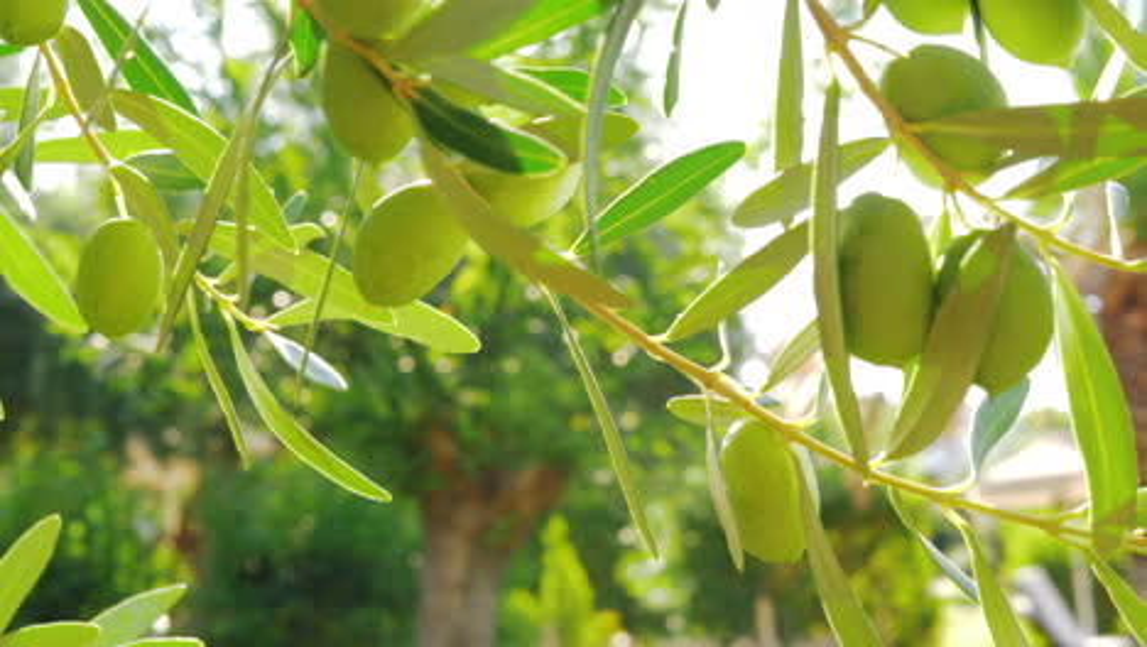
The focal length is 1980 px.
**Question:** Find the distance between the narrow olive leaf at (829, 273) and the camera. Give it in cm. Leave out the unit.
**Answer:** 26.9

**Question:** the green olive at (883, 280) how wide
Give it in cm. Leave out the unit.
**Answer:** 1.3

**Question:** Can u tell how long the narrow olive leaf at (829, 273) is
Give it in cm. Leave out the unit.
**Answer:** 5.2

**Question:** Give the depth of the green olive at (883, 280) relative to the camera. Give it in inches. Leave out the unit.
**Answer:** 11.5

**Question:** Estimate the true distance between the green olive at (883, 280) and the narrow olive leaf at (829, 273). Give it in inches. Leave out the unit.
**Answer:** 1.0

